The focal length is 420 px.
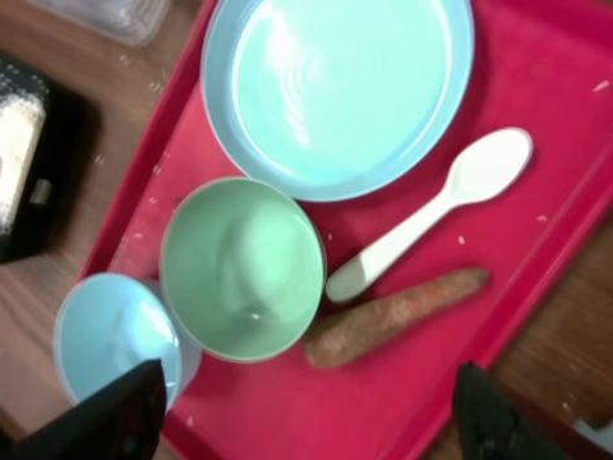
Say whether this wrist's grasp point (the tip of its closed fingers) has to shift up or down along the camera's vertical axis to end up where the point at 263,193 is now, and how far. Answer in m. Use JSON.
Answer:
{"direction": "up", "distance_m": 0.059}

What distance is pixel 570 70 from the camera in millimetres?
239

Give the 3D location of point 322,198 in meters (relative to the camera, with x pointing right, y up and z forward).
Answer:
(0.011, 0.021, 0.279)

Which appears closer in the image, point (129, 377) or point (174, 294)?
point (129, 377)

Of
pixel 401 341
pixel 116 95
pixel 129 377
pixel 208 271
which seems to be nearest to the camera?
pixel 129 377

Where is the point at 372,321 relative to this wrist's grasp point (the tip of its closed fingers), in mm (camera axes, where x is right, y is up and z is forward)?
(41, -23, 168)

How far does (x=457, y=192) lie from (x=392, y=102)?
0.236ft

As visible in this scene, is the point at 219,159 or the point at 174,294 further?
the point at 219,159

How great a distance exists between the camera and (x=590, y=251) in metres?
0.240

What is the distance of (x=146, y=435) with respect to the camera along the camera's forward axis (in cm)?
8.4

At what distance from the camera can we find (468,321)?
0.263 m

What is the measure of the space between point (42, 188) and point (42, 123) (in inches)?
2.39

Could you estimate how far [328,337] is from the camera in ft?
0.882

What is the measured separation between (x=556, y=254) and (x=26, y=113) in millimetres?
456

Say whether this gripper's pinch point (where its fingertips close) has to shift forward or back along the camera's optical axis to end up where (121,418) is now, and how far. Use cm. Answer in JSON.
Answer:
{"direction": "back", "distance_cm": 2.1}

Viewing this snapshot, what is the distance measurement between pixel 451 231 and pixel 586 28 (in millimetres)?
138

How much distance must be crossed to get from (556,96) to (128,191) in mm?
314

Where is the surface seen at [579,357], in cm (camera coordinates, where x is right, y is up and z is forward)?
(16.2, -7.6, 24.3)

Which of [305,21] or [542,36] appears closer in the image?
[542,36]

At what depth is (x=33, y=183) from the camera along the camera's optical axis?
1.173 ft

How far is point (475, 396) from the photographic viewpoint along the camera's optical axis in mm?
83

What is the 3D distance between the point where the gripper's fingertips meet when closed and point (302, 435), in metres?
0.241

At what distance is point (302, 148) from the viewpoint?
294 millimetres

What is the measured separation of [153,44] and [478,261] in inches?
11.97

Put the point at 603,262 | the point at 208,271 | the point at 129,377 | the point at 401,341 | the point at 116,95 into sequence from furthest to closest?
the point at 116,95, the point at 208,271, the point at 401,341, the point at 603,262, the point at 129,377

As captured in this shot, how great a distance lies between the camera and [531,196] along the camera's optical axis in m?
0.248

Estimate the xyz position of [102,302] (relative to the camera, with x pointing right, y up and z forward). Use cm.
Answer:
(-16.9, -6.0, 34.3)
